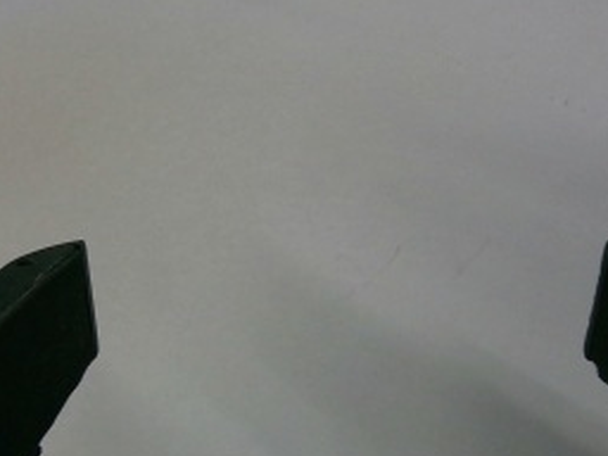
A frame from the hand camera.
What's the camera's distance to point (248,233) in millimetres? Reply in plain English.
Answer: The camera depth at point (248,233) is 167 millimetres.
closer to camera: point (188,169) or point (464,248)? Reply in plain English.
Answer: From the camera's viewpoint, the closer of point (188,169) and point (464,248) is point (464,248).
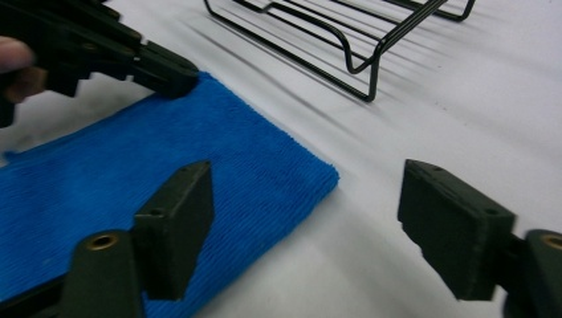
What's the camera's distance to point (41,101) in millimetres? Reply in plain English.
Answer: The camera depth at point (41,101) is 252 millimetres.
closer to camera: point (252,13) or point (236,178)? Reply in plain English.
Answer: From the camera's viewpoint, the closer of point (252,13) and point (236,178) is point (236,178).
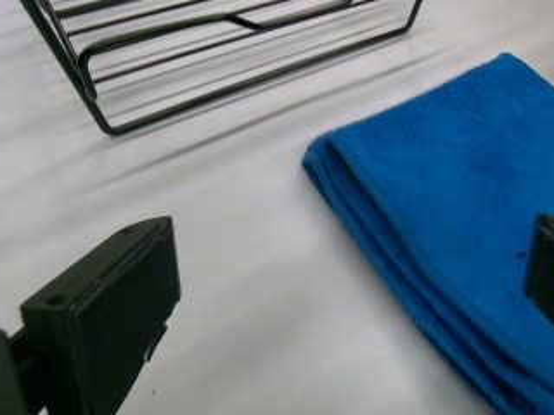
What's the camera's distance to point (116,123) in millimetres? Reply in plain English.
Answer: The camera depth at point (116,123) is 198 millimetres.
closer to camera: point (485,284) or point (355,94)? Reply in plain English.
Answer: From the camera's viewpoint, the closer of point (485,284) and point (355,94) is point (485,284).
